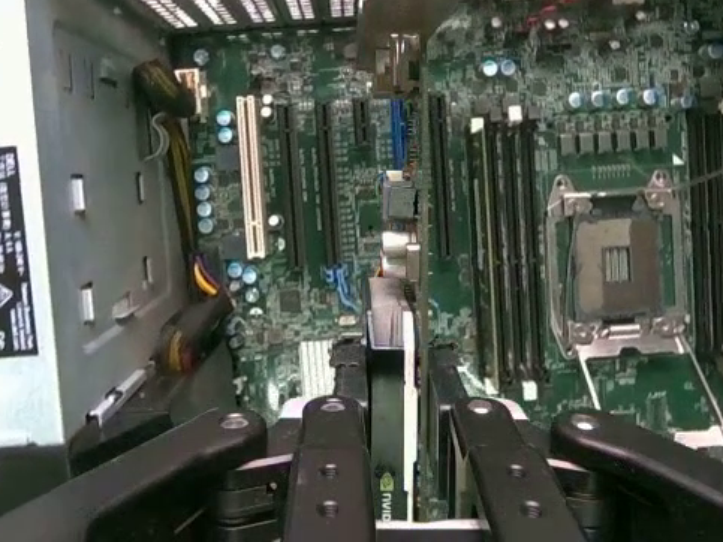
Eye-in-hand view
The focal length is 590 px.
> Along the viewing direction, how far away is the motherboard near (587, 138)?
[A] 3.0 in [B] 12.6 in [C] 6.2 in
[B]
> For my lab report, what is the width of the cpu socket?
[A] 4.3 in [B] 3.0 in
[B]
